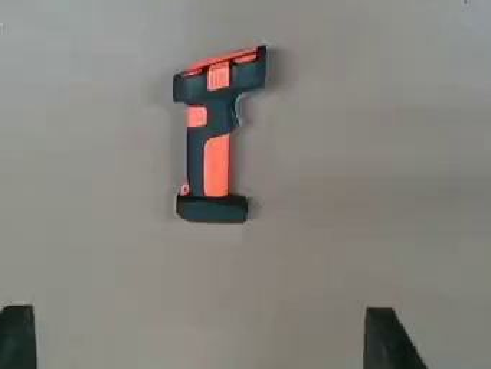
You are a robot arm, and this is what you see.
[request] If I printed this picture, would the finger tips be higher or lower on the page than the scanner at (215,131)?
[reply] lower
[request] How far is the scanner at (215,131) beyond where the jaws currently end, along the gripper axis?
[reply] 42.7 cm
